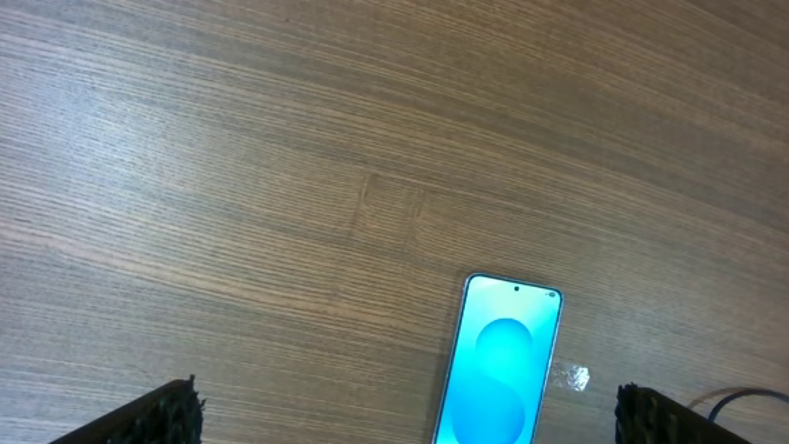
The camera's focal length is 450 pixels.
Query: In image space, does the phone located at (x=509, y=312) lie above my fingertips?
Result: yes
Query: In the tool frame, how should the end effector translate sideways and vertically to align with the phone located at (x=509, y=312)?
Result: 6.2 centimeters to the right and 9.8 centimeters down
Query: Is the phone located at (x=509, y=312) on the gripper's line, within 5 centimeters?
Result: no
